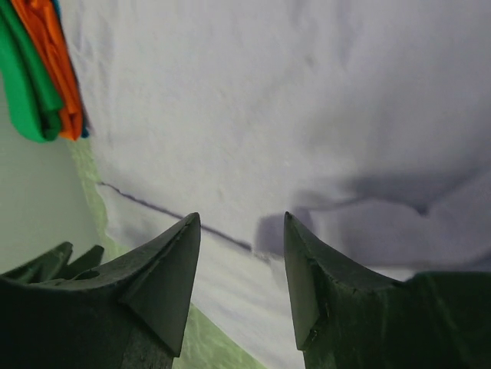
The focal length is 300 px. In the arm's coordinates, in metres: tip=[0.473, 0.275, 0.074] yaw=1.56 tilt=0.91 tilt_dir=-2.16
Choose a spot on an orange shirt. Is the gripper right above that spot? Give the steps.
Orange shirt: at (38, 17)
Where the gripper would land: (307, 189)
Offset right in the picture ≈ -0.398 m
Offset up in the picture ≈ 0.114 m
Picture right, in the arm's axes = (cos(yaw), sin(yaw)) = (cos(1.56), sin(1.56)) = (0.011, 1.000)
Picture up, in the arm's axes = (-sin(yaw), cos(yaw)) = (-1.000, 0.011)
Move = offset right × picture right + offset up × picture up = -0.398 × (0.011, 1.000) + 0.114 × (-1.000, 0.011) = (-0.118, -0.397) m
Goal = tip + move = (0.473, 0.275) + (-0.118, -0.397) = (0.355, -0.122) m
Length of the move = √((-0.118)² + (-0.397)²) = 0.414 m
Lined up (within 0.02 m)? 0.414 ≥ 0.02, so no
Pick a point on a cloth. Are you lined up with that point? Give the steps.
Cloth: at (33, 98)
Where the gripper would land: (307, 189)
Offset right in the picture ≈ -0.382 m
Offset up in the picture ≈ 0.020 m
Picture right, in the arm's axes = (cos(yaw), sin(yaw)) = (cos(1.56), sin(1.56)) = (0.011, 1.000)
Picture up, in the arm's axes = (-sin(yaw), cos(yaw)) = (-1.000, 0.011)
Move = offset right × picture right + offset up × picture up = -0.382 × (0.011, 1.000) + 0.020 × (-1.000, 0.011) = (-0.024, -0.382) m
Goal = tip + move = (0.473, 0.275) + (-0.024, -0.382) = (0.449, -0.107) m
Length of the move = √((-0.024)² + (-0.382)²) = 0.383 m
Lined up (within 0.02 m)? 0.383 ≥ 0.02, so no
